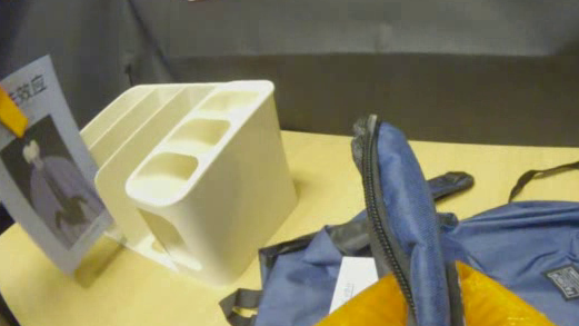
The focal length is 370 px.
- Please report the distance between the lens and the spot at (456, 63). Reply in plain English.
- It's about 49.9 cm away.
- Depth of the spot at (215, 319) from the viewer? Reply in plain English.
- It's about 37.6 cm away.
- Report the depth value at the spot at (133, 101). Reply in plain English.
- About 64.0 cm.
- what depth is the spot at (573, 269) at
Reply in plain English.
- Its depth is about 25.8 cm.
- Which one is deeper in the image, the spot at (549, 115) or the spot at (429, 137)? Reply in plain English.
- The spot at (429, 137) is further.
